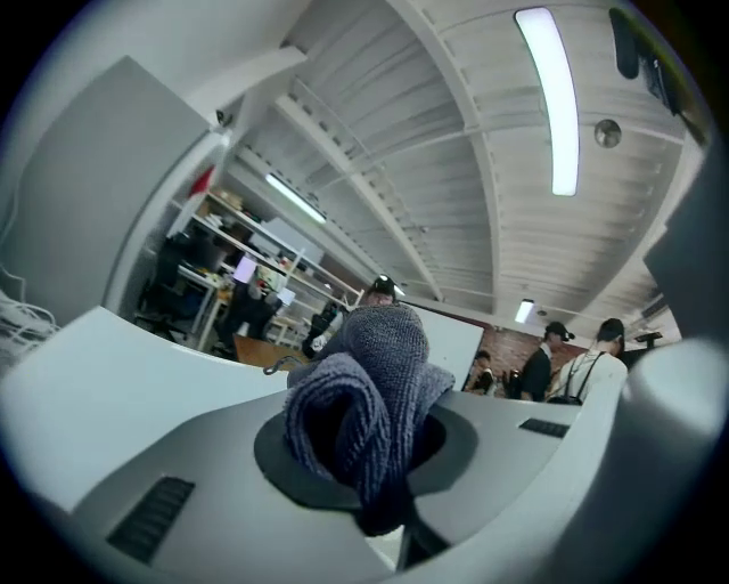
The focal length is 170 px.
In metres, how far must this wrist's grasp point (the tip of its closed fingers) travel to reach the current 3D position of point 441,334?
2.203

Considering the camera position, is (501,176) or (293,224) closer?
(501,176)

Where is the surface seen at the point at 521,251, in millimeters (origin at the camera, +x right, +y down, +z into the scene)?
(2308, -540, 1941)

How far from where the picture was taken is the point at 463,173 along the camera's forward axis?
146.1cm

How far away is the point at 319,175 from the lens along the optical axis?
2.422m

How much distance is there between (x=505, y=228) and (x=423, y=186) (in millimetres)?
1216

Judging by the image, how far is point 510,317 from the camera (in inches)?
136.24

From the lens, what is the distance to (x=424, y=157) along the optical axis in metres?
1.500

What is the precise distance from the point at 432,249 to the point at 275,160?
3.274 m

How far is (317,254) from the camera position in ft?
15.119

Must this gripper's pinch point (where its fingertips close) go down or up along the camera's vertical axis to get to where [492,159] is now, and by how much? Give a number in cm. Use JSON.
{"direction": "up", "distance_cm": 126.7}

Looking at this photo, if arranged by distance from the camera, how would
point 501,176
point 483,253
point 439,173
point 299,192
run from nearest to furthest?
point 501,176
point 439,173
point 483,253
point 299,192

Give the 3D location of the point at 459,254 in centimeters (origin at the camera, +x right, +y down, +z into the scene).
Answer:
(175.6, -60.9, 283.1)

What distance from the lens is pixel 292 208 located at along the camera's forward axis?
3.402m

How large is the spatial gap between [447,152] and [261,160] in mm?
3074

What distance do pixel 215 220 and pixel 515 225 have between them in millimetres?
4420

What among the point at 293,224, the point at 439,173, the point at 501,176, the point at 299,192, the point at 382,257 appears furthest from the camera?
the point at 382,257

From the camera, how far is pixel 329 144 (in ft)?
5.538

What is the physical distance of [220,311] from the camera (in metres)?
1.640

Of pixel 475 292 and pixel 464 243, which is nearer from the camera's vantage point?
pixel 464 243

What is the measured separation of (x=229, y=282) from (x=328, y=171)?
2.170m

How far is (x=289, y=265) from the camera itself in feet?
10.411

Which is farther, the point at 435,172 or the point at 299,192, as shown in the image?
the point at 299,192

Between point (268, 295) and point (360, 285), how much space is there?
4.085 meters

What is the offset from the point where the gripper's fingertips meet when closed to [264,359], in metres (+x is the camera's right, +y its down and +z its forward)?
(-0.608, 0.386, 0.818)

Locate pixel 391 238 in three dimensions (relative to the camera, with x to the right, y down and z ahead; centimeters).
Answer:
(59.6, -102.8, 344.4)

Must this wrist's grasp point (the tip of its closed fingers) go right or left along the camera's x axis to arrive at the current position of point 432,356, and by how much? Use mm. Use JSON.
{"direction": "right", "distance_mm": 854}
